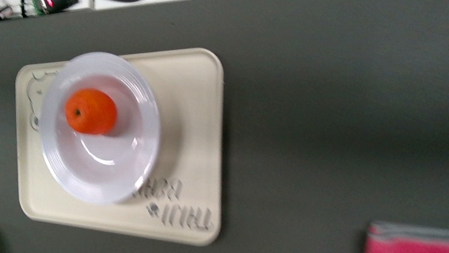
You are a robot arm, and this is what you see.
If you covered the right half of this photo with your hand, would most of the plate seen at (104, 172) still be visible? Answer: yes
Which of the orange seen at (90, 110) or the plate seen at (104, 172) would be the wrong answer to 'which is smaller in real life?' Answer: the plate
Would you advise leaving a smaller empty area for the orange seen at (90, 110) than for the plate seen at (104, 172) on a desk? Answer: yes
